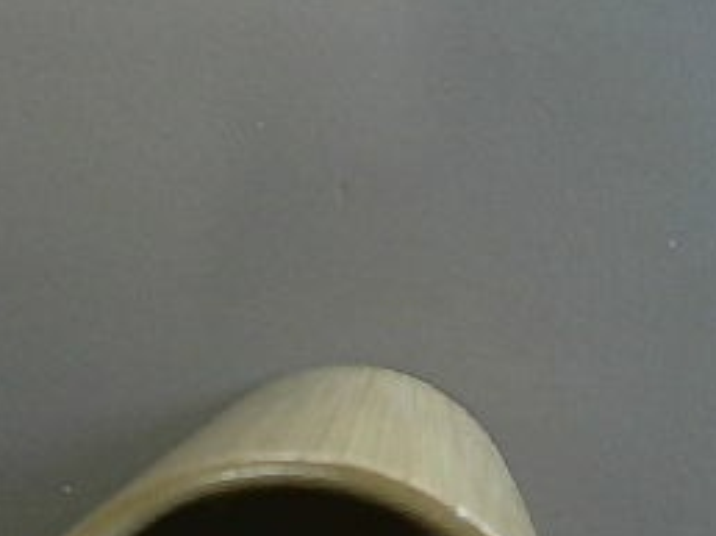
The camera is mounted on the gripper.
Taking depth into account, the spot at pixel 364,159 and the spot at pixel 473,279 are 3.7 centimeters apart.
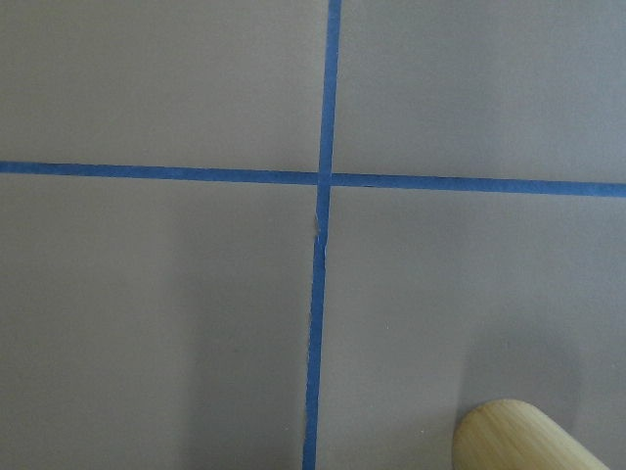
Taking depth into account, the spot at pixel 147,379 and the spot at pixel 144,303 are 6.1 centimeters apart.
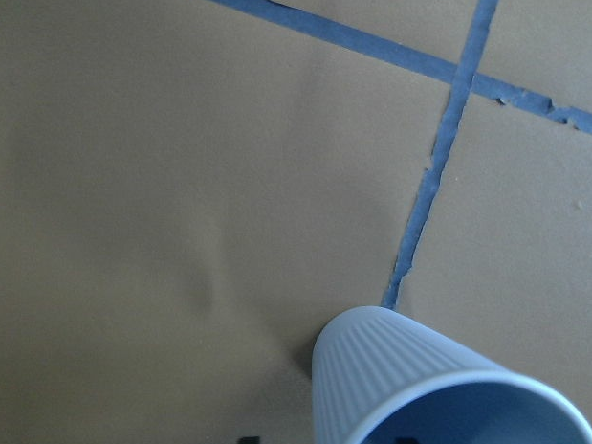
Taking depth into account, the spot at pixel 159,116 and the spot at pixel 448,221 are 14.9 centimeters apart.
